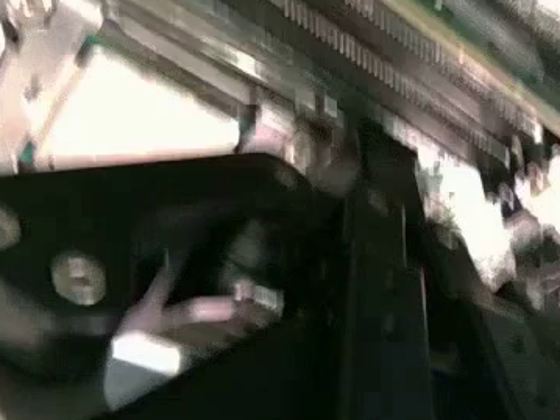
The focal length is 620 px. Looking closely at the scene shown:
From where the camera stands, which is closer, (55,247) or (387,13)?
(55,247)

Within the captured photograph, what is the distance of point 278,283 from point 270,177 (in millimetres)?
20

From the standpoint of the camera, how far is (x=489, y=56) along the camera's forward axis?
0.340 ft

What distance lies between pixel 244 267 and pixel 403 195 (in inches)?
1.48

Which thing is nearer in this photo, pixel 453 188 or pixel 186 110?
pixel 186 110

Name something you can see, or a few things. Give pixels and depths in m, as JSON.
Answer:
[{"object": "cover", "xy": [5, 36], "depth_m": 0.135}]

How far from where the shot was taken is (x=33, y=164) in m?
0.161

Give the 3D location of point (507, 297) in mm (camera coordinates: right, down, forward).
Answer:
(43, 17, 114)

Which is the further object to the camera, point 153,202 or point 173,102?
point 173,102

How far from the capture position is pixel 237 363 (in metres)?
0.078

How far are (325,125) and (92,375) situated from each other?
0.297ft

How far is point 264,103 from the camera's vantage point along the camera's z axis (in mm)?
146

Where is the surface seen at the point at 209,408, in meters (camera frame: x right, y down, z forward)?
(-0.008, 0.022, 0.071)

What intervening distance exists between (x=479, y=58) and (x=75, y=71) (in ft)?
0.286

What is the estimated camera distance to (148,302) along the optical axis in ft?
0.332

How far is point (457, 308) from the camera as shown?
0.098 m

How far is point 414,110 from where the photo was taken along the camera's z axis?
147mm

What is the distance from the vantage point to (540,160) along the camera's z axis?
14.6 cm
